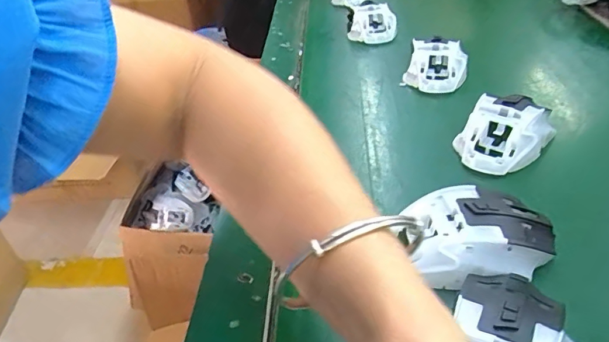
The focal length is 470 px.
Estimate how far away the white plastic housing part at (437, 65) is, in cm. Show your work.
Endpoints: (402, 75), (467, 75)
Physical size ≈ 7.5 cm
Size in the image = 467 - 402 = 65 px
Distance = focal length * physical size / size in the image = 470 * 7.5 / 65 = 54.2 cm
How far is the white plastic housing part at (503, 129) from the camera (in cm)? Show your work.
Endpoints: (453, 138), (553, 138)
Physical size ≈ 9.0 cm
Size in the image = 553 - 453 = 100 px
Distance = focal length * physical size / size in the image = 470 * 9.0 / 100 = 42.3 cm
